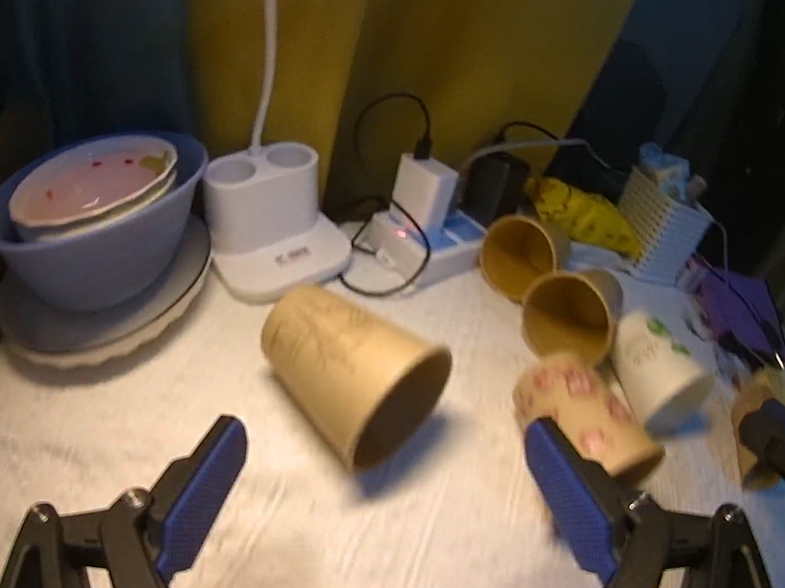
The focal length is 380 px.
<question>From the camera's view, to reach the white basket at (671,228), which way must the tan cup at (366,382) travel horizontally?
A. right
B. left</question>
<answer>A.</answer>
<question>is the tan cup less than 25 millimetres across
A. Yes
B. No</question>
<answer>B.</answer>
<question>compared to the tan cup, is the white basket at (671,228) closer to or farther from the camera?
A. closer
B. farther</question>
<answer>B.</answer>
<question>To get the tan cup to the white basket at (671,228), which way does it have to go in the frame: down or up?
A. down
B. up</question>
<answer>B.</answer>
